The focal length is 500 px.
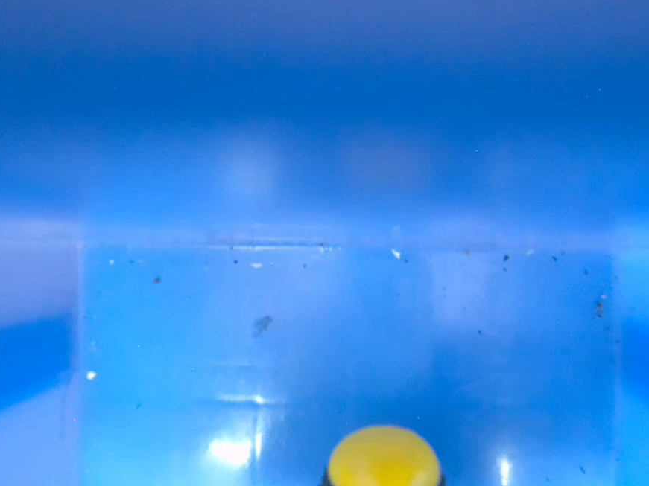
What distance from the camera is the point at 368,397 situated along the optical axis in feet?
0.38

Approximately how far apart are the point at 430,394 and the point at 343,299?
2.9 centimetres

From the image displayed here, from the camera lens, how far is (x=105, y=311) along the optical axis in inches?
4.84

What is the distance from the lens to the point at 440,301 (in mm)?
113

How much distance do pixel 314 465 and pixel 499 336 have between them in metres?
0.05

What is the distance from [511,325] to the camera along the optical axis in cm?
11.1

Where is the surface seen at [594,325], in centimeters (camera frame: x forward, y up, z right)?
(10.9, -1.8, 6.2)

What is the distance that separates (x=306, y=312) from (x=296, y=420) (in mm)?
24

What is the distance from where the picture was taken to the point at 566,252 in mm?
109

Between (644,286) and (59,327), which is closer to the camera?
(644,286)

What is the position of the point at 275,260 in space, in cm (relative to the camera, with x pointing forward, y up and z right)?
(11.8, -0.4, -1.1)

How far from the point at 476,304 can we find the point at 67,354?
0.307ft

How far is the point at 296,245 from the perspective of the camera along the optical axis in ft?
0.38

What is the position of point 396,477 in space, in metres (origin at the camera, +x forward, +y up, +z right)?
(0.079, -0.035, 0.012)

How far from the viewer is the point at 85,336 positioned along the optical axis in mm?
124

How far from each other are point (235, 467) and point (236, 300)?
0.04 meters

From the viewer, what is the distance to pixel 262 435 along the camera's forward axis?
0.390 feet

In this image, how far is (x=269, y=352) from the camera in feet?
0.39

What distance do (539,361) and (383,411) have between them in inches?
1.48
